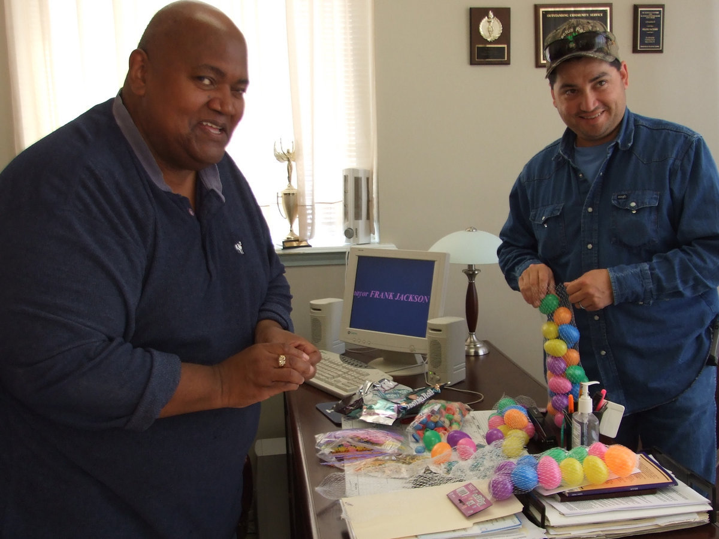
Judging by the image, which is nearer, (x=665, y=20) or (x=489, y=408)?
(x=489, y=408)

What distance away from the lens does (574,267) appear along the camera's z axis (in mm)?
1525

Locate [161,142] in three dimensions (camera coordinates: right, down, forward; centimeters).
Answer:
(-36, -23, 104)

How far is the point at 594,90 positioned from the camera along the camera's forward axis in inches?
55.1

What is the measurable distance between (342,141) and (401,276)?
977 mm

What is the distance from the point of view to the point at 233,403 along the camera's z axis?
3.38 feet

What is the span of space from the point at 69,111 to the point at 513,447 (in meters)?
2.44

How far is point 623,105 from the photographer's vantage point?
1445 millimetres

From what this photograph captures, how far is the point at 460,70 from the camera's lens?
2566 mm

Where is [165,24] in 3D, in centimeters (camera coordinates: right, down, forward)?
(-34, -43, 100)

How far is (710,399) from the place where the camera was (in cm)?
142

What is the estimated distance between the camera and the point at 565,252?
1551 millimetres

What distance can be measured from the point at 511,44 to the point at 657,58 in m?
0.70

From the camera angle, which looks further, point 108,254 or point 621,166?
point 621,166

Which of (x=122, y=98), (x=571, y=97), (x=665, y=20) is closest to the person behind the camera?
(x=122, y=98)

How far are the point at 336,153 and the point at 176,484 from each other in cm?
193

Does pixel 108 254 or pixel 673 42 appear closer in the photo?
pixel 108 254

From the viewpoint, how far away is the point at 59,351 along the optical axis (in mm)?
840

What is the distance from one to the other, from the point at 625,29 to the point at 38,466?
110 inches

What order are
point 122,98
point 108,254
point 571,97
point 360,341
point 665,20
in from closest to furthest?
point 108,254 → point 122,98 → point 571,97 → point 360,341 → point 665,20

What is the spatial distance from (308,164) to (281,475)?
1.38 metres

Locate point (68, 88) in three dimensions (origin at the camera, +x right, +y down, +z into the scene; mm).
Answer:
(-1322, -821, 2586)

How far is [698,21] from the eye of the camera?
8.57ft
